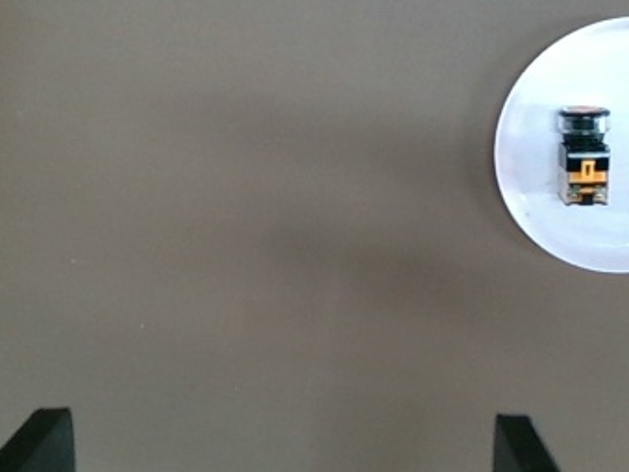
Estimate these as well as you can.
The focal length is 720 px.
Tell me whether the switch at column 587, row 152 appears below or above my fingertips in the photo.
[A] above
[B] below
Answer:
A
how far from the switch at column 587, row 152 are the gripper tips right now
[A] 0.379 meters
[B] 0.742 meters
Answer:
A
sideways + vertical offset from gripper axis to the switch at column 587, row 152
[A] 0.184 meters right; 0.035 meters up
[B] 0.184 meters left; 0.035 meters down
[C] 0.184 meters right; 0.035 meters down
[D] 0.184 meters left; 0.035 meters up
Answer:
A
